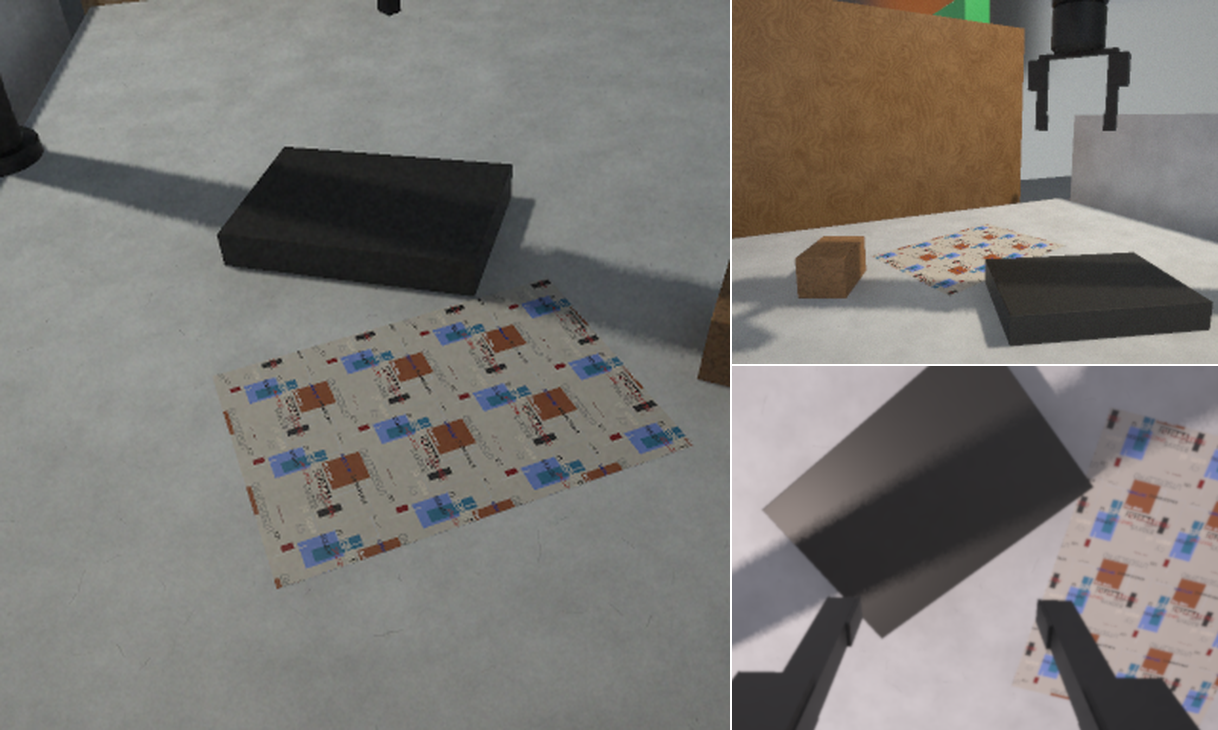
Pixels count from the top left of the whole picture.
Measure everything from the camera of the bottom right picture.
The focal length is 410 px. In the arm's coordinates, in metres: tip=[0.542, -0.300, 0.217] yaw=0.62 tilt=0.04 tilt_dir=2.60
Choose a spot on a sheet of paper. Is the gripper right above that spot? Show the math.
Sheet of paper: pixel (1154, 560)
Where the gripper would land: (953, 505)
Error right in the picture ≈ 0.194 m
Error up in the picture ≈ -0.061 m
Picture right, in the arm's axes = (cos(yaw), sin(yaw)) = (cos(0.62), sin(0.62)) = (0.814, 0.581)
Picture up, in the arm's axes = (-sin(yaw), cos(yaw)) = (-0.581, 0.814)
Move = error right * picture right + error up * picture up = 0.194 * (0.814, 0.581) + (-0.061) * (-0.581, 0.814) = (0.193, 0.063) m
Target = tip + move = (0.542, -0.300) + (0.193, 0.063) = (0.735, -0.237) m
Distance to move = sqrt(0.193^2 + 0.063^2) = 0.203 m
Lined up (within 0.02 m)? 0.203 >= 0.02, so no
